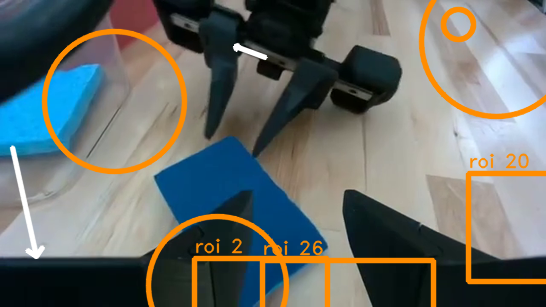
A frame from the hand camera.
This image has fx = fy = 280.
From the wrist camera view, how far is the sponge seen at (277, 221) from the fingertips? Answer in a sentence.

Right now, the sponge seen at (277, 221) is 2.2 inches from the gripper tips.

